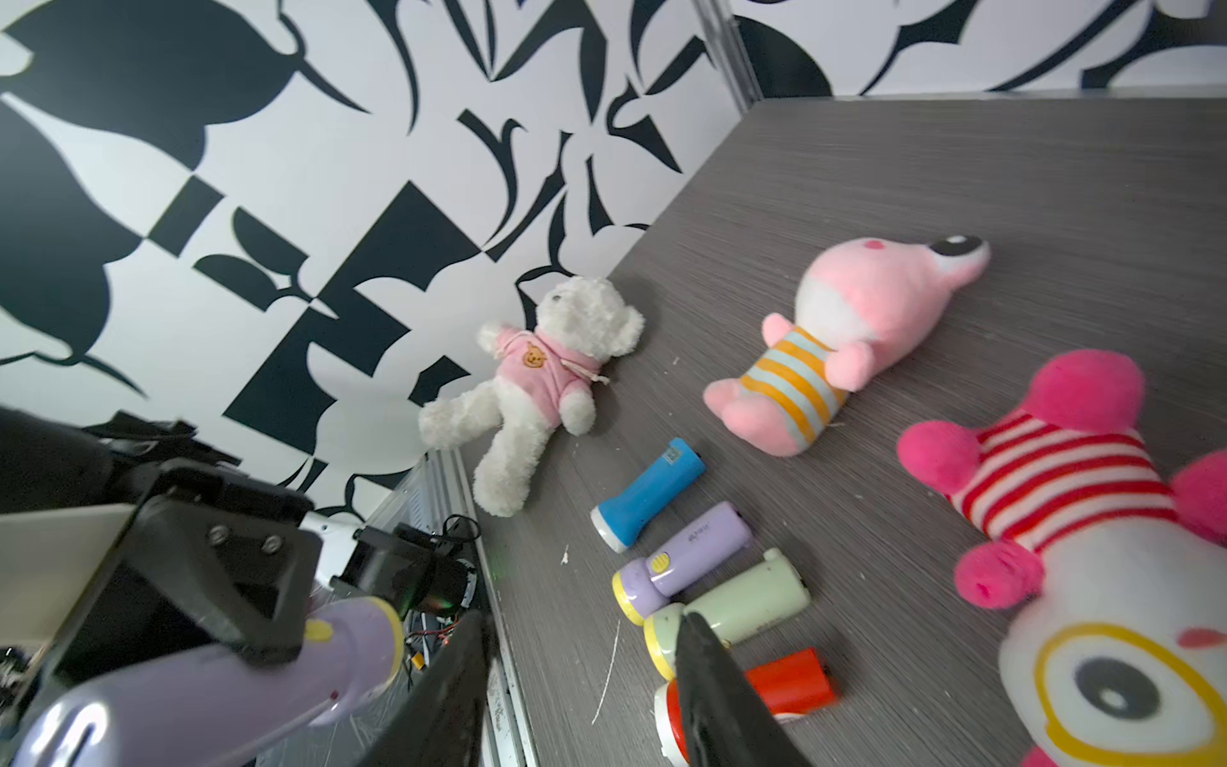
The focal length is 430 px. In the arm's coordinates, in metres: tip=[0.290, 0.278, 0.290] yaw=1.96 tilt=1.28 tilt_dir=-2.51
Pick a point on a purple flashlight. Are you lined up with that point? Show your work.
Purple flashlight: pixel (717, 534)
Where the gripper would land if lowered vertically: (873, 742)
Offset right in the picture ≈ -0.056 m
Offset up in the picture ≈ 0.121 m
Picture right, in the arm's axes = (cos(yaw), sin(yaw)) = (cos(1.96), sin(1.96)) = (-0.379, 0.925)
Picture up, in the arm's axes = (-sin(yaw), cos(yaw)) = (-0.925, -0.379)
Move = offset right · picture right + offset up · picture up = -0.056 · (-0.379, 0.925) + 0.121 · (-0.925, -0.379) = (-0.091, -0.098) m
Target = tip + move = (0.290, 0.278) + (-0.091, -0.098) = (0.199, 0.180) m
Distance to move = √((-0.091)² + (-0.098)²) = 0.134 m
Lined up (within 0.02 m)? 0.134 ≥ 0.02, so no
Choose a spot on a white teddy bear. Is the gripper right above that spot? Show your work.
White teddy bear: pixel (539, 392)
Where the gripper would land if lowered vertically: (873, 742)
Offset right in the picture ≈ -0.237 m
Offset up in the picture ≈ 0.328 m
Picture right, in the arm's axes = (cos(yaw), sin(yaw)) = (cos(1.96), sin(1.96)) = (-0.379, 0.925)
Picture up, in the arm's axes = (-sin(yaw), cos(yaw)) = (-0.925, -0.379)
Move = offset right · picture right + offset up · picture up = -0.237 · (-0.379, 0.925) + 0.328 · (-0.925, -0.379) = (-0.214, -0.344) m
Target = tip + move = (0.290, 0.278) + (-0.214, -0.344) = (0.076, -0.066) m
Distance to move = √((-0.214)² + (-0.344)²) = 0.405 m
Lined up (within 0.02 m)? 0.405 ≥ 0.02, so no
